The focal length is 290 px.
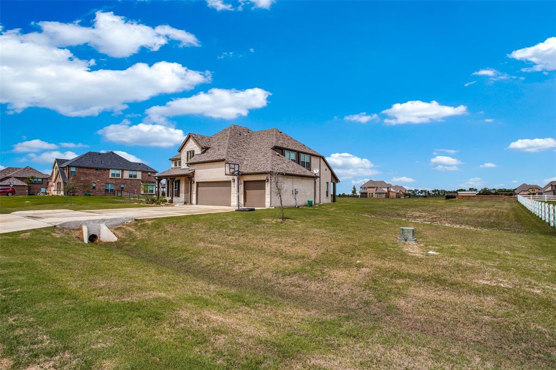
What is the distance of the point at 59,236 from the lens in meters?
13.4

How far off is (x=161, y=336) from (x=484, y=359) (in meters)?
5.21

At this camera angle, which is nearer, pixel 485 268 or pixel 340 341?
pixel 340 341

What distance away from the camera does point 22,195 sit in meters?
63.0

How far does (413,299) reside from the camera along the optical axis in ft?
23.1

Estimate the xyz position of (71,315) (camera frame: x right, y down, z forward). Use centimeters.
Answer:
(-371, 234, 527)

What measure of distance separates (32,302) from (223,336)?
390cm

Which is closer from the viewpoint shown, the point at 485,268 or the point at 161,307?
the point at 161,307

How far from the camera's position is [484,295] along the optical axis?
7.03m

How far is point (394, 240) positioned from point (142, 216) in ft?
48.4

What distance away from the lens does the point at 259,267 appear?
988 cm

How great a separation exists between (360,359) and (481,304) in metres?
3.95

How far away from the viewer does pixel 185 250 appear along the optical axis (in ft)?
40.2

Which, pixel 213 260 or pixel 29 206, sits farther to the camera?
pixel 29 206

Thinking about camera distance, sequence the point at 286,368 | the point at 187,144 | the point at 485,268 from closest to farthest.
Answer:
1. the point at 286,368
2. the point at 485,268
3. the point at 187,144

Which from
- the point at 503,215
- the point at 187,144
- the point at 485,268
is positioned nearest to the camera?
the point at 485,268

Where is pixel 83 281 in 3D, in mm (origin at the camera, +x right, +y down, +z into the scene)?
(-4760, 2370, 7184)

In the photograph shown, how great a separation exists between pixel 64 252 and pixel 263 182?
54.3ft

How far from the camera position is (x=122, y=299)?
625 cm

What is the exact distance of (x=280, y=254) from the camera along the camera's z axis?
1103cm

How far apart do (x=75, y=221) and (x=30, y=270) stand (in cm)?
892

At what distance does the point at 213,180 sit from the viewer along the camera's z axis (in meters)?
29.0

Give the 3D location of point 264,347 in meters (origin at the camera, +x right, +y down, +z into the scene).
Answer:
(-0.22, 2.64, 4.77)
